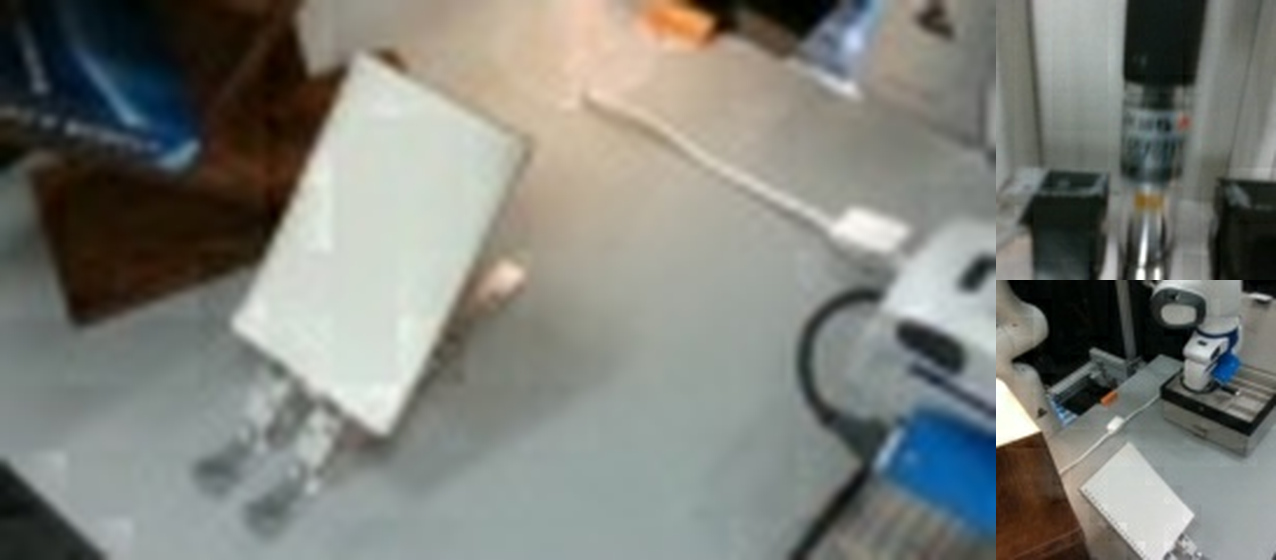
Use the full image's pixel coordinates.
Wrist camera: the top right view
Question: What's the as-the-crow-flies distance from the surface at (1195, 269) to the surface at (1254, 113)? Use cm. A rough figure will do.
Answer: 6 cm

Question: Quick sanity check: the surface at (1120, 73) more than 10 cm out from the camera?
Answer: no

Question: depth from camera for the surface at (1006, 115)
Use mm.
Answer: 79 mm

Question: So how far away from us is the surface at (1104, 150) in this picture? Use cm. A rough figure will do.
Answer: 9 cm

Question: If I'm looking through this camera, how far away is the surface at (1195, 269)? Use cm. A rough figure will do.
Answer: 11 cm

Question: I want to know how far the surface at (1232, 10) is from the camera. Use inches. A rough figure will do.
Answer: 3 in

